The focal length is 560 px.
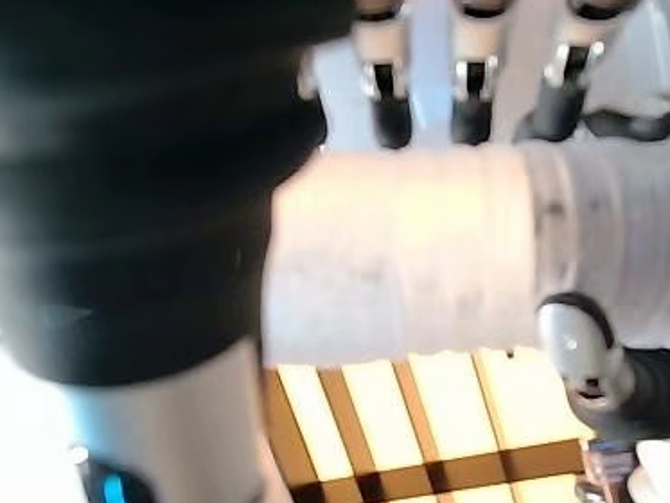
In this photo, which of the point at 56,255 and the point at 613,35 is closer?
the point at 56,255

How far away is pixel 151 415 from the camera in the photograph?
7.1 cm

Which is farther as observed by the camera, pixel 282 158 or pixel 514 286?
pixel 514 286

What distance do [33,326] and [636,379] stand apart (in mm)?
180

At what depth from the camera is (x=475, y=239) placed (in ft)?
0.483

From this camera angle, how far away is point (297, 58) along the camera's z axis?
64 millimetres

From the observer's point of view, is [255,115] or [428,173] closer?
[255,115]

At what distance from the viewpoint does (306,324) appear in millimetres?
162

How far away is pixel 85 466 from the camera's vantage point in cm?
7.5

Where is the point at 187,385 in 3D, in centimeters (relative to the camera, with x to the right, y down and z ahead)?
(-1.8, 1.6, 7.0)

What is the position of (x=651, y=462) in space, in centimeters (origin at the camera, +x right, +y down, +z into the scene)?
(14.1, 9.4, 23.7)

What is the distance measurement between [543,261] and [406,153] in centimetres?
4.8

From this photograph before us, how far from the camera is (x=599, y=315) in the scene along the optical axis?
0.143 meters

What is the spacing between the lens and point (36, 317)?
6.4cm

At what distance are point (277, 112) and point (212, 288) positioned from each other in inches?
0.83

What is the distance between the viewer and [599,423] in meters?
0.189

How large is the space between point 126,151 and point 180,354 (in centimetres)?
2.5
